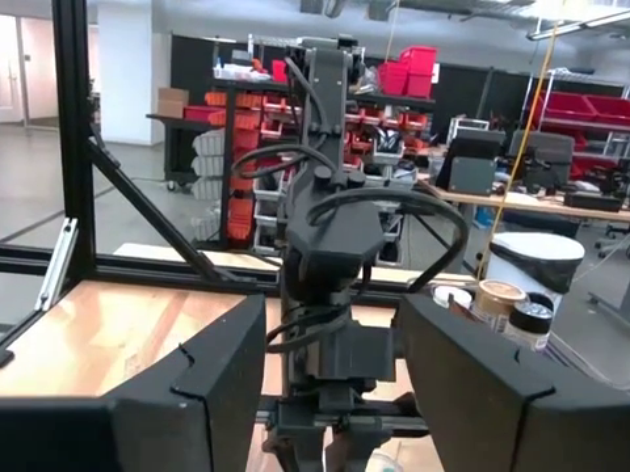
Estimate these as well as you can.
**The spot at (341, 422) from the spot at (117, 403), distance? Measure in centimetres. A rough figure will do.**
27 cm

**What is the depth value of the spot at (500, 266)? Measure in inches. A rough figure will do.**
86 in

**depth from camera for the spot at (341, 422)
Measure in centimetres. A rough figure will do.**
28 cm

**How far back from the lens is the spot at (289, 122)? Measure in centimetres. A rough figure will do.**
229 cm

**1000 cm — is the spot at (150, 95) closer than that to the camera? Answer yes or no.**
Yes

